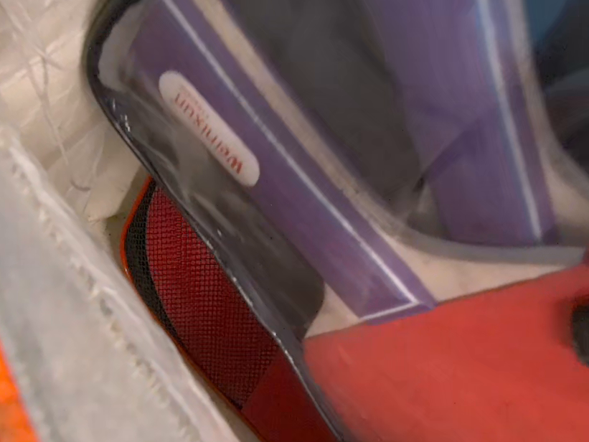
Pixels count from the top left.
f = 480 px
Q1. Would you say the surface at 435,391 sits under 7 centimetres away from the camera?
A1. No.

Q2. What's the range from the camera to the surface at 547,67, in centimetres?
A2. 9.9 centimetres.

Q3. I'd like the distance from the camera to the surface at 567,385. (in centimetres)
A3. 13.6 centimetres.

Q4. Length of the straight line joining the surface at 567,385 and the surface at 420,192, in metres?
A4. 0.063 metres.

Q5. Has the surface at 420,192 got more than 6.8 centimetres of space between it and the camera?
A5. Yes.

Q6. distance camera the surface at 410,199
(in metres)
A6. 0.129 metres.

